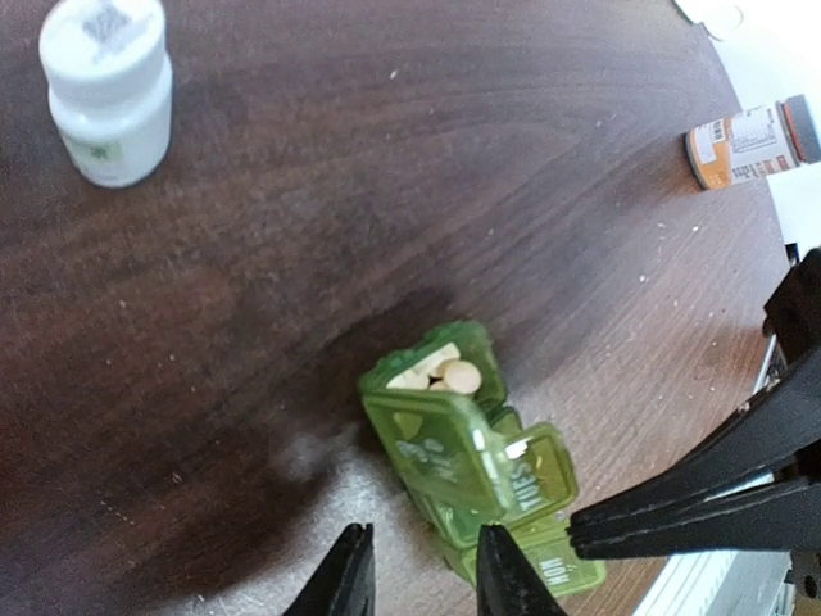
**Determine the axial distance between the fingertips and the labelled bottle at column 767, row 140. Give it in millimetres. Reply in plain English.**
The forward distance from the fingertips along the gripper's axis to the labelled bottle at column 767, row 140 is 193 millimetres.

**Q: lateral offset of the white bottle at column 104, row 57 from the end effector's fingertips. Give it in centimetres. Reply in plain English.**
Compared with the fingertips, the white bottle at column 104, row 57 sits off to the side by 5.8 centimetres left.

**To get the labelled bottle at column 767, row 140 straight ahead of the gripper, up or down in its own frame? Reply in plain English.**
To aim directly at the labelled bottle at column 767, row 140, the end effector must shift, in its own frame, up.

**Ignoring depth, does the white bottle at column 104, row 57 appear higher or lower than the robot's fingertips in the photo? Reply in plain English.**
The white bottle at column 104, row 57 is higher in the photo.

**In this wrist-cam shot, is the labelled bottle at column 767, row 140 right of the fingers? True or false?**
true

